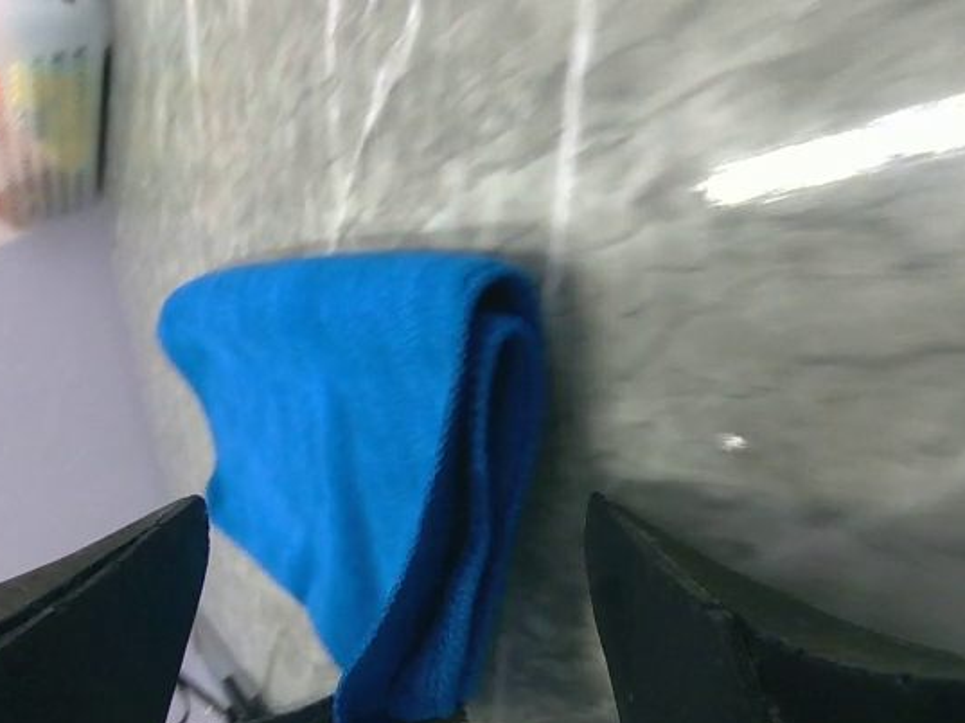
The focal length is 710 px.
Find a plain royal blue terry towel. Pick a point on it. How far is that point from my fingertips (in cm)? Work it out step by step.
Where the fingertips would meet: pixel (394, 516), depth ≈ 14.9 cm
Plain royal blue terry towel: pixel (367, 385), depth ≈ 20.2 cm
Forward = object depth - fingertip depth = 20.2 - 14.9 = 5.3 cm
Right of the fingertips ≈ -1.0 cm
Down from the fingertips ≈ -3.0 cm
Straight-line distance = √(forward² + right² + down²) = √(5.3² + (-1.0)² + (-3.0)²) = 6.2 cm
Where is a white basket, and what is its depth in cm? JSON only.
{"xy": [17, 63], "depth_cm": 43.0}
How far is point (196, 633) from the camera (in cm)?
82.9
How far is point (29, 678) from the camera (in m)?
0.082
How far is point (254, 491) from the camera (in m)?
0.337
